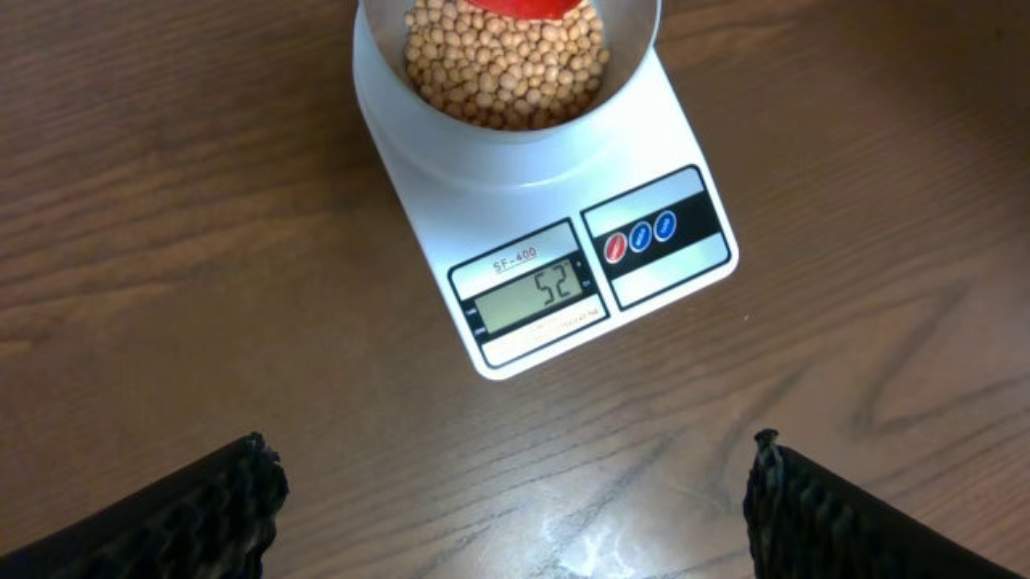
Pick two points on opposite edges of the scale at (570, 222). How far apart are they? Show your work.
True size ≈ 15.0 cm
Edge pixels: (403, 204), (669, 86)
Apparent size = √((669 − 403)² + (204 − 86)²) = 291 px
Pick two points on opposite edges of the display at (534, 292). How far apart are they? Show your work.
True size ≈ 5.1 cm
Edge pixels: (482, 316), (575, 275)
Apparent size = √((575 − 482)² + (316 − 275)²) = 102 px
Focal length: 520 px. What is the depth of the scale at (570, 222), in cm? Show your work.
Distance from the camera = focal length × true size ÷ apparent size = 520 × 15.0 ÷ 291 = 26.8 cm
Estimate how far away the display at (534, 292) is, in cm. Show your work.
Distance from the camera = focal length × true size ÷ apparent size = 520 × 5.1 ÷ 102 = 26.0 cm
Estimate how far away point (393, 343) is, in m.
0.272
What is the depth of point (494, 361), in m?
0.260
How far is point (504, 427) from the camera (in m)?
0.275
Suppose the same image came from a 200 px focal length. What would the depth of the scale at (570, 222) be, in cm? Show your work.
Distance from the camera = focal length × true size ÷ apparent size = 200 × 15.0 ÷ 291 = 10.3 cm
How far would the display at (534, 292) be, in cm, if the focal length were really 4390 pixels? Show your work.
Distance from the camera = focal length × true size ÷ apparent size = 4390 × 5.1 ÷ 102 = 219.5 cm
